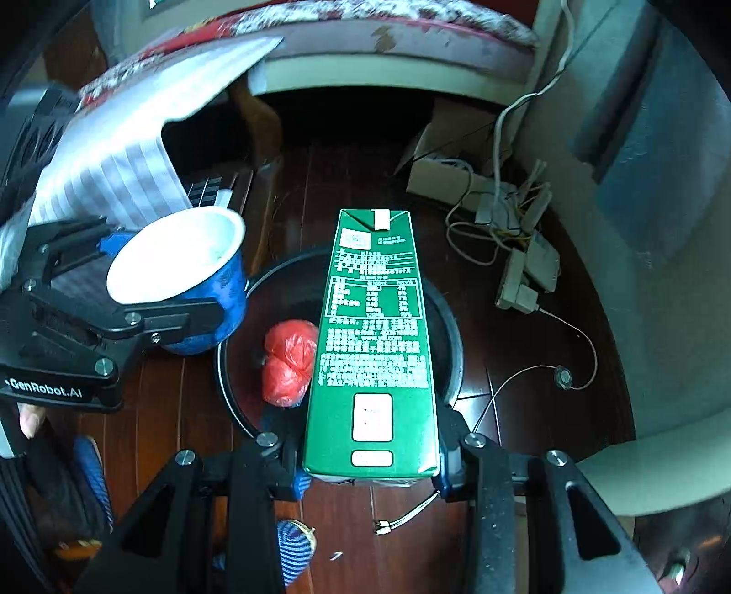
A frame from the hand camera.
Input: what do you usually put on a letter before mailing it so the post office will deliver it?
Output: A postage stamp and address
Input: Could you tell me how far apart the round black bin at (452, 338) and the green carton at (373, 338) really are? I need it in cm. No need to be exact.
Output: It comes to 19 centimeters.
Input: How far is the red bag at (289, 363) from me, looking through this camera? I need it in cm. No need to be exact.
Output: I'd estimate 32 centimeters.
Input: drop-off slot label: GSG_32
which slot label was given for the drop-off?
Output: The drop-off slot label is GSG_32.
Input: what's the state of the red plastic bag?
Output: Bunched up
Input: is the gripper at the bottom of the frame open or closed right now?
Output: It's partly open, with its jaws on either side of the carton.
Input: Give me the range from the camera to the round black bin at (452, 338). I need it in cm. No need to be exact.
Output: Roughly 27 centimeters.
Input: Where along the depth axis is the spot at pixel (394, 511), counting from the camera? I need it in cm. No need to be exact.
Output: Looks like 38 centimeters.
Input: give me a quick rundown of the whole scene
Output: A gripper is holding a green carton over a round black container with a red plastic bundle in it, while a second gripper on the left holds a blue and white cup. The floor is dark wood, with power strips and cables on the right and a bed at the back. Someone's striped slippers are visible at the lower left.
